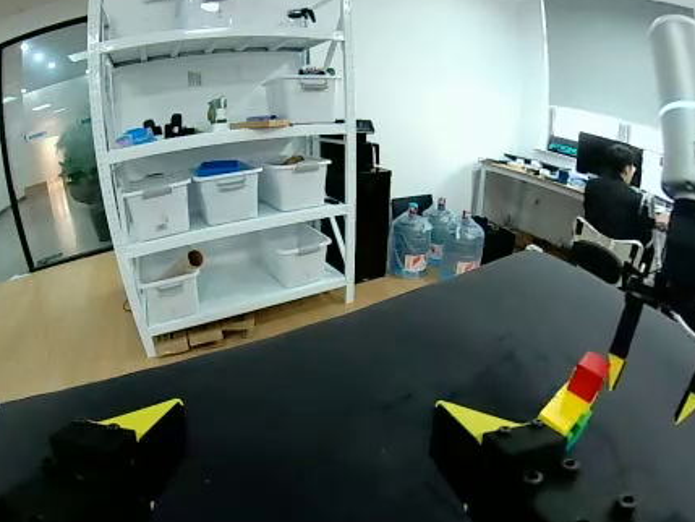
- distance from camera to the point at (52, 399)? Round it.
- 0.3 m.
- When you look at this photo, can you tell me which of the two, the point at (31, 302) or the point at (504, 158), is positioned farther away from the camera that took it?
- The point at (504, 158).
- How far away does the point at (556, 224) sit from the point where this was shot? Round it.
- 2.7 m.
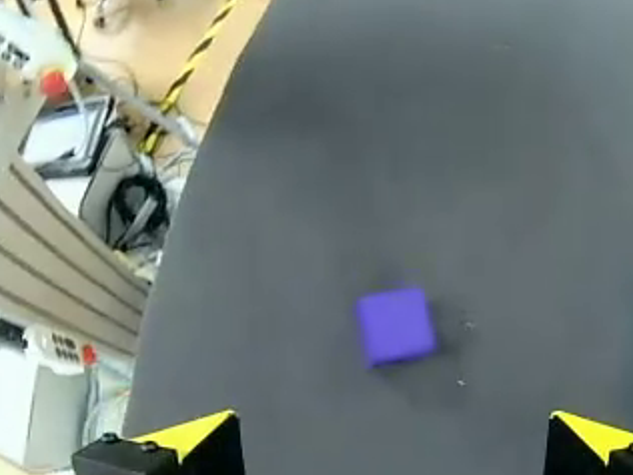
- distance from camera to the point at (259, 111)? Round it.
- 0.3 m.
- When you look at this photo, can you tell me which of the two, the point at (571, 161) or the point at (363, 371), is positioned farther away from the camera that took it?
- The point at (571, 161).
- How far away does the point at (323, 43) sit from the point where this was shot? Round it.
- 0.3 m.
